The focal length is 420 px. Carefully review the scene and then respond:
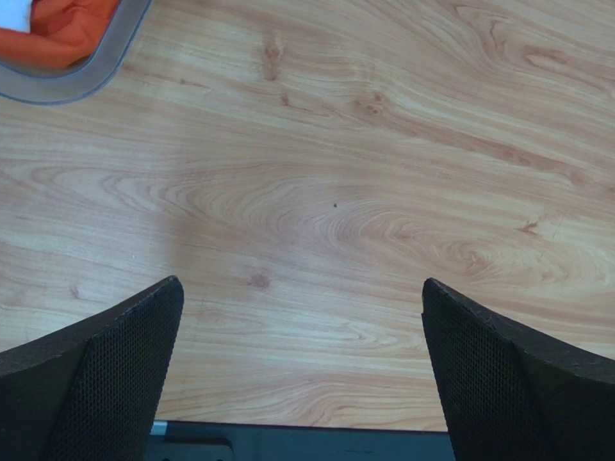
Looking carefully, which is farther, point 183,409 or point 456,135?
point 456,135

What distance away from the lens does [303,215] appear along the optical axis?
33.3 centimetres

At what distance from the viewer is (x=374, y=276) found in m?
0.354

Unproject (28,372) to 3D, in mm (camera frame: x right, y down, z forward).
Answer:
(-47, 24, 69)

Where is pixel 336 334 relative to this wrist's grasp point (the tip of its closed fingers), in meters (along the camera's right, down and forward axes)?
(0.026, 0.067, 0.198)

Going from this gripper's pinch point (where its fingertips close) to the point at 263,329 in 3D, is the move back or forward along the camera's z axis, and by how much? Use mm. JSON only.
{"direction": "forward", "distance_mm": 180}

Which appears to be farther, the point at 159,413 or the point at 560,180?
the point at 560,180

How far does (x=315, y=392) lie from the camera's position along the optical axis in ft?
1.133

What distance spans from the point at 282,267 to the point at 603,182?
0.342 meters

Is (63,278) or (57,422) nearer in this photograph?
(57,422)

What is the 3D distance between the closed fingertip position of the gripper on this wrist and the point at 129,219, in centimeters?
19.5

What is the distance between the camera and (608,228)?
427 millimetres

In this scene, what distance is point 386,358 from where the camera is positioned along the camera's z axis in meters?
0.363

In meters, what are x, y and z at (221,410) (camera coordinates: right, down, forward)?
(-0.068, 0.142, 0.324)

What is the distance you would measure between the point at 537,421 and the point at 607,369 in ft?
0.051

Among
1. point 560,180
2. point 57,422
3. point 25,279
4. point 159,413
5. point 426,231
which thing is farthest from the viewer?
point 560,180

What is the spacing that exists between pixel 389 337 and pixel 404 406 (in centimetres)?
6.7

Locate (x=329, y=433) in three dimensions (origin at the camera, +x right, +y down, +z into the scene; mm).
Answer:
(19, 172, 350)

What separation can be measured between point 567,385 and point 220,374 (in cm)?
29.1

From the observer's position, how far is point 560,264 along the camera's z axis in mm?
412

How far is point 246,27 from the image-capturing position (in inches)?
12.20

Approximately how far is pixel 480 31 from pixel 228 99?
23.3 centimetres

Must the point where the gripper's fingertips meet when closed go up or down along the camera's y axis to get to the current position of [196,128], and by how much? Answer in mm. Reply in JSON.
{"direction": "up", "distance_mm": 95}

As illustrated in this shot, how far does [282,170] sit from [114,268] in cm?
14.3

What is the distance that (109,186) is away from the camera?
0.952 ft

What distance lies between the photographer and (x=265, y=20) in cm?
31.4

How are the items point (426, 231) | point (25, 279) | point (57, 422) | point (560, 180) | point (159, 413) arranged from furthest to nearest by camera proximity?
point (560, 180)
point (426, 231)
point (159, 413)
point (25, 279)
point (57, 422)
